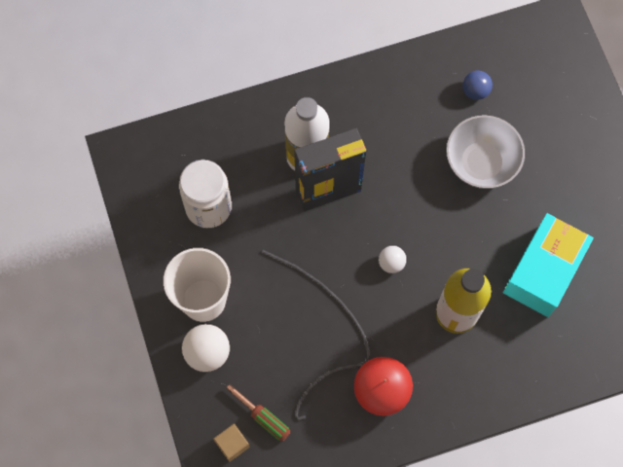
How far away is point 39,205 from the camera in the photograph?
2481mm

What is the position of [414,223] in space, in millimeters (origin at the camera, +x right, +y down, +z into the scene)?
(154, -15, 1785)

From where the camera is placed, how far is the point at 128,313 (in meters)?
2.411

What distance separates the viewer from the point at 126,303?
2418 mm

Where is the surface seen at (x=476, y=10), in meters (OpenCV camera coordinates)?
(0.364, -0.493, 2.624)

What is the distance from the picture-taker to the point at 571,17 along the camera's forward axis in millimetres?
1891

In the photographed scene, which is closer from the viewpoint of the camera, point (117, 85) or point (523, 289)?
point (523, 289)

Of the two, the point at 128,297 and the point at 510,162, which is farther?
the point at 128,297

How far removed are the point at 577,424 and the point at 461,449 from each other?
0.236 metres

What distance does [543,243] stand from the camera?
5.613 feet

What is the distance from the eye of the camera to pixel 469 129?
5.926 feet

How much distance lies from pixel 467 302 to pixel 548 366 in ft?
0.676

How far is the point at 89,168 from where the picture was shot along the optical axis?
98.68 inches

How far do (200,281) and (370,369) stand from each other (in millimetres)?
291

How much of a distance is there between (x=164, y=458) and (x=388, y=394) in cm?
82.3

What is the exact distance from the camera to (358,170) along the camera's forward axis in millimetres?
1706

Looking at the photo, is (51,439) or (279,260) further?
(51,439)
